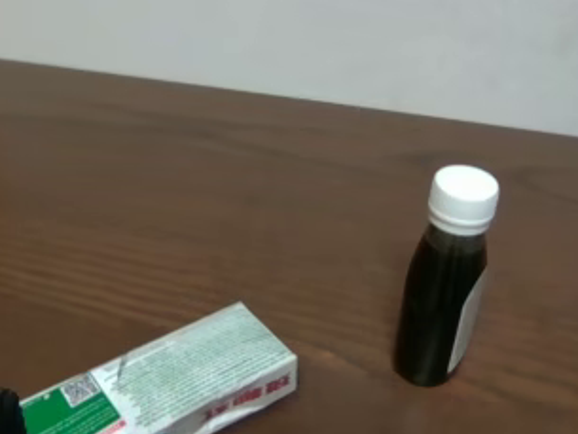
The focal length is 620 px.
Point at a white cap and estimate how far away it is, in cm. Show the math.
Position in the image: (463, 198)
Edges: (463, 165), (463, 234)
Apparent size = 234 - 165 = 69 px
True size ≈ 3.1 cm
Depth = focal length * true size / apparent size = 620 * 3.1 / 69 = 27.9 cm
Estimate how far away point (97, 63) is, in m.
0.67
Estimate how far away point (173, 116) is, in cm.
58.8
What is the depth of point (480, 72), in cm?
57.4
